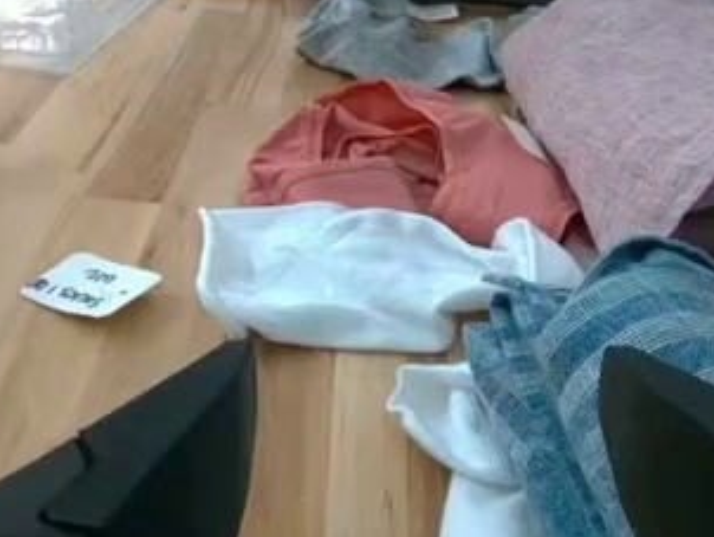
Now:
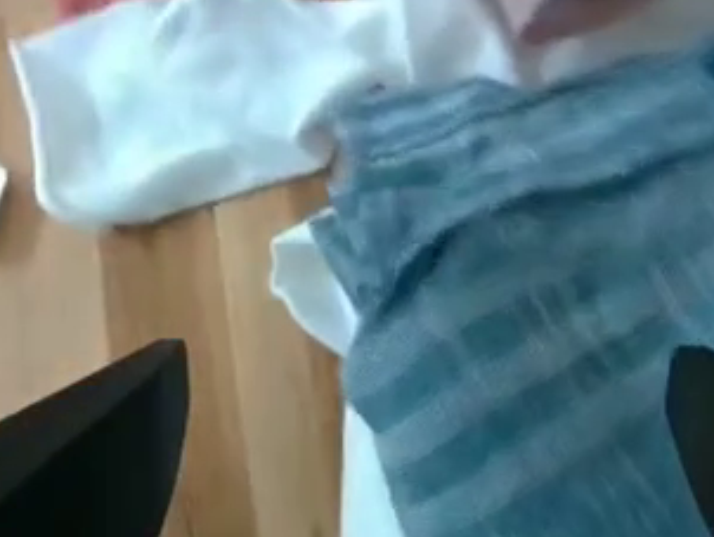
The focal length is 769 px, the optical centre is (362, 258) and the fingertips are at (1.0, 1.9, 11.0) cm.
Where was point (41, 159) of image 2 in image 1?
[206, 268]
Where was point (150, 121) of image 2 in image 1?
[301, 279]
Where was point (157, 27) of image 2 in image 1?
[334, 222]
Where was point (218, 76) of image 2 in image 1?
[377, 261]
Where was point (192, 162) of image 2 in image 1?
[332, 310]
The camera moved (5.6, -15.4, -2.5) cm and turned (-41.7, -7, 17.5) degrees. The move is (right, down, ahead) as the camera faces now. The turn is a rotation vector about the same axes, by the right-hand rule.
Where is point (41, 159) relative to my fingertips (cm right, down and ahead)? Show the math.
In image 1: (206, 268)
Lens distortion: small
Without the rotation = (206, 268) rotated by (41.7, 7, -17.5) degrees = (184, -337)
Parallax in y = -337 - 159 = -496 px
Pixels from centre = -337 - 258 = -595 px
Depth = (focal length × move down - pixels from centre × move ahead) / parallax = (769 × (-15.4) - (-595) × (-2.5)) / (-496) = (-11842.6 - 1487.5) / (-496) = -13330.1 / (-496) = 26.9 cm
Right of the camera = (x - centre x) × depth / focal length = (41 - 362) × 26.9 / 769 = -11.2 cm
Down from the camera = (y - centre y) × depth / focal length = (159 - 258) × 26.9 / 769 = -3.5 cm
From the fingertips = (right, down, depth) - fingertips = (-11.2, -3.5, 26.9) - (1.0, 1.9, 11.0) = (-12.2, -5.4, 15.9) cm
Between the fingers? no
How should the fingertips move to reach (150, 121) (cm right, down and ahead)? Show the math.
In image 1: (301, 279)
Lens distortion: small
Without the rotation = (301, 279) rotated by (41.7, 7, -17.5) degrees = (300, -369)
Parallax in y = -369 - 121 = -490 px
Pixels from centre = -369 - 258 = -627 px
Depth = (focal length × move down - pixels from centre × move ahead) / parallax = (769 × (-15.4) - (-627) × (-2.5)) / (-490) = (-11842.6 - 1567.5) / (-490) = -13410.1 / (-490) = 27.4 cm
Right of the camera = (x - centre x) × depth / focal length = (150 - 362) × 27.4 / 769 = -7.6 cm
Down from the camera = (y - centre y) × depth / focal length = (121 - 258) × 27.4 / 769 = -4.9 cm
From the fingertips = (right, down, depth) - fingertips = (-7.6, -4.9, 27.4) - (1.0, 1.9, 11.0) = (-8.6, -6.8, 16.4) cm
Between the fingers? no
